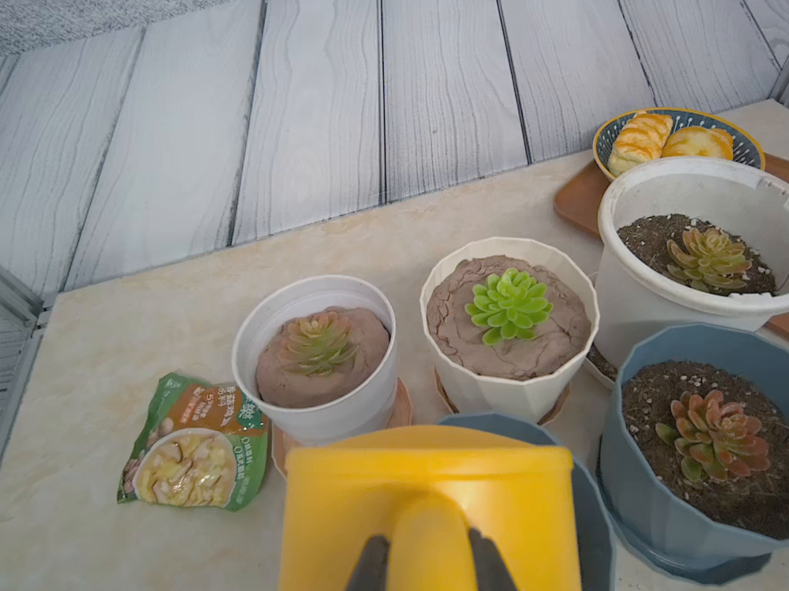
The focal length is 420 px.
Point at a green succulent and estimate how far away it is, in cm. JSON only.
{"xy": [509, 306], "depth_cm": 31.8}
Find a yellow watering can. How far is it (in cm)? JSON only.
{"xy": [429, 544], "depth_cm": 6.5}
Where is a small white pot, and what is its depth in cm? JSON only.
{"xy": [475, 392], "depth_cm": 30.8}
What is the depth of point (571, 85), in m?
0.584
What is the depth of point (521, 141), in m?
0.620
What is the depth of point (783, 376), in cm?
28.8
